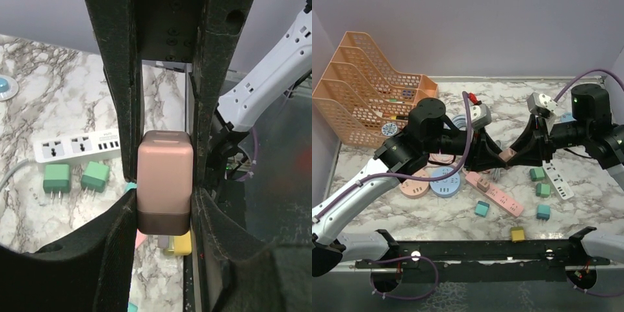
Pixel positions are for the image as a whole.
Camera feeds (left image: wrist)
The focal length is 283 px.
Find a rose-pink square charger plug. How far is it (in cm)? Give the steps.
Position in the image: (164, 176)
Opposite edges: (137, 182), (192, 183)
Size in the image = √((192 − 137)² + (183 − 182)²) = 55 px
Physical size ≈ 2.6 cm
Distance = focal length × physical size / size in the image = 283 × 2.6 / 55 = 13.4 cm
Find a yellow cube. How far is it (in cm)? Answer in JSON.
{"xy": [181, 244], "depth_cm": 47.3}
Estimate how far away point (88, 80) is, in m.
0.639
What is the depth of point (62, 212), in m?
0.476
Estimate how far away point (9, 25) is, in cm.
66.3
